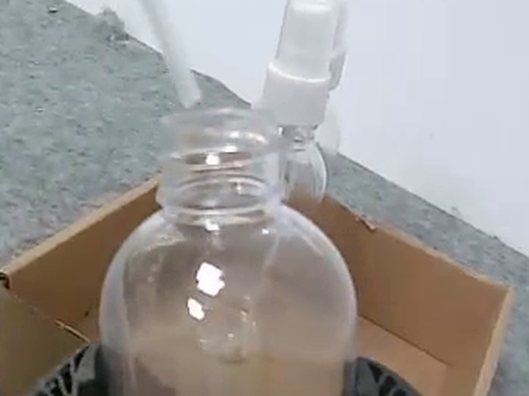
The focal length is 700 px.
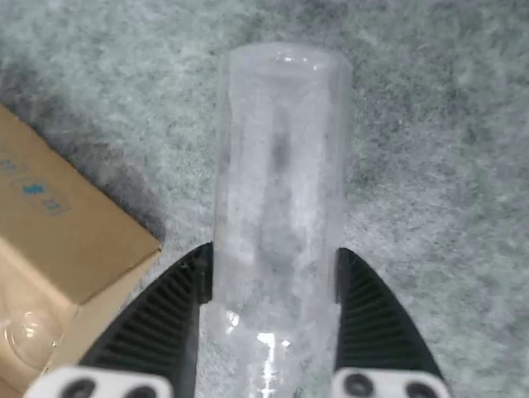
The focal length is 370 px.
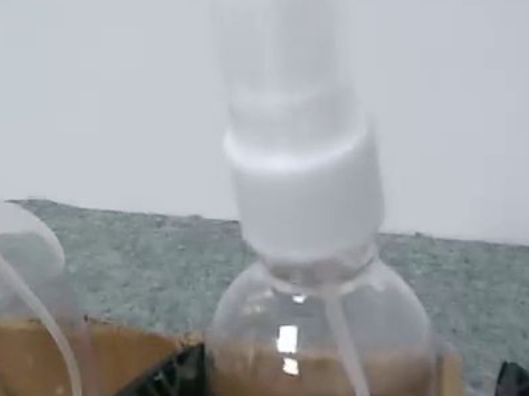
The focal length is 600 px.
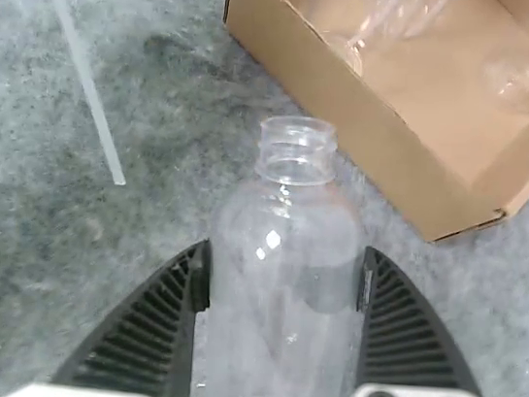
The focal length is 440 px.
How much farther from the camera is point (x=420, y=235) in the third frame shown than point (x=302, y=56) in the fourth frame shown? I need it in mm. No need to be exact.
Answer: 103 millimetres
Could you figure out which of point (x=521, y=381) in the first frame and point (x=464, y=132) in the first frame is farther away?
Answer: Point (x=464, y=132) in the first frame
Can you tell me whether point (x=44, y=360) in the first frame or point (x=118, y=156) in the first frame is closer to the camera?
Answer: Point (x=44, y=360) in the first frame
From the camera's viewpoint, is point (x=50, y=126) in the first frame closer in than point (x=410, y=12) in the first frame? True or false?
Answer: True
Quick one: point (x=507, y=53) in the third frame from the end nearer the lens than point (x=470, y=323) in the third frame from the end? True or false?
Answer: True
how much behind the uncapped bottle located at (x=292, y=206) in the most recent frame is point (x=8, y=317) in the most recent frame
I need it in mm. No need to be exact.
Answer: 48 millimetres
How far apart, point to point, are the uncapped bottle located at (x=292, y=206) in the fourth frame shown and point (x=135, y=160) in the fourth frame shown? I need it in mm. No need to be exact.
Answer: 101 millimetres
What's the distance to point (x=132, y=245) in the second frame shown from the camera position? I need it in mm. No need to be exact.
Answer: 155 millimetres
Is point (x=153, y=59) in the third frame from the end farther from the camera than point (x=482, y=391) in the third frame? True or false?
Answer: False
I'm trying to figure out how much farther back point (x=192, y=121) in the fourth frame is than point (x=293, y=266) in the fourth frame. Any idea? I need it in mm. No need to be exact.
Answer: 87 millimetres
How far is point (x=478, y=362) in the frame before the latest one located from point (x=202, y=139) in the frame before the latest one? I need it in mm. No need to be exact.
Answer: 181 millimetres
